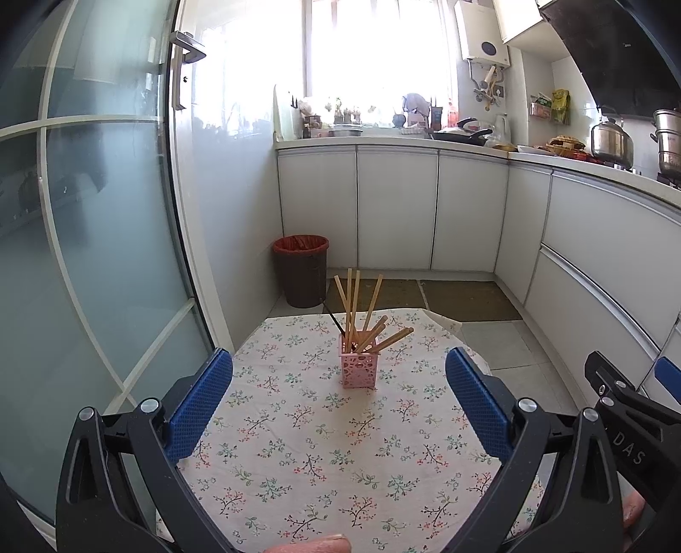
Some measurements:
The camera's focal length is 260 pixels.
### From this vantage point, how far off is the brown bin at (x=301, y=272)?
Roughly 45.7 inches

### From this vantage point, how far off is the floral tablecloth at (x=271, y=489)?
Roughly 11.9 inches

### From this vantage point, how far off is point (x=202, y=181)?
Roughly 25.2 inches

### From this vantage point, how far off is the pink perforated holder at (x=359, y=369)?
Roughly 19.1 inches

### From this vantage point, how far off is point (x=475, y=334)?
Roughly 39.9 inches

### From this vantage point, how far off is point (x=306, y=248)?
Roughly 52.3 inches

